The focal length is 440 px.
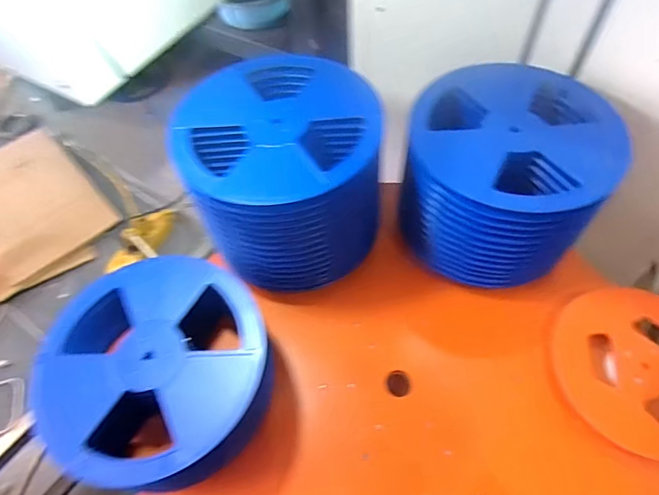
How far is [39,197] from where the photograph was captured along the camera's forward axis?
103.5 centimetres

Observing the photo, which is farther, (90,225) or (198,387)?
(90,225)

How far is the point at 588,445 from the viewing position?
0.661 meters

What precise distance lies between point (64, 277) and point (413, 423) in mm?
745

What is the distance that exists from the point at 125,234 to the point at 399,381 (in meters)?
0.603

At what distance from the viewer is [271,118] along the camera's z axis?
0.681m

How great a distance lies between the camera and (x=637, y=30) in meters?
0.704

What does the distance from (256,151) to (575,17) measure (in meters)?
0.566

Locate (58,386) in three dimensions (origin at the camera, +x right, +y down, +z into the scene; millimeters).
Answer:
(-387, 198, 633)

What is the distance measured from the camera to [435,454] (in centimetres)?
68.1

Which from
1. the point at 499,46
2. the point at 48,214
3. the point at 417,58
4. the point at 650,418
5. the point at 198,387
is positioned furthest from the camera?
the point at 48,214

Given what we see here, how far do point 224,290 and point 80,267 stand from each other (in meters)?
0.447

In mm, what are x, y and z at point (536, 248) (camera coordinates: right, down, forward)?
(325, 2, 695)

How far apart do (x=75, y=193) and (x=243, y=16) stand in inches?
37.35

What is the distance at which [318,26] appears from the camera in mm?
1599

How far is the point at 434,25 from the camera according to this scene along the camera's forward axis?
867mm

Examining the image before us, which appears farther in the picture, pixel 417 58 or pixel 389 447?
pixel 417 58

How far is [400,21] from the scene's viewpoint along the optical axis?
0.888 meters

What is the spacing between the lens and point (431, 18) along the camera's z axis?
2.826 ft

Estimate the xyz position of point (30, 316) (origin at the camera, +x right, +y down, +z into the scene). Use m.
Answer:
(-0.588, 0.136, 0.873)

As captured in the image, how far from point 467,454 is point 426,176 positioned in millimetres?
427

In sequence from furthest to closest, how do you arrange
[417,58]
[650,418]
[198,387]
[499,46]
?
[417,58] → [499,46] → [650,418] → [198,387]

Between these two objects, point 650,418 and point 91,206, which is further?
point 91,206
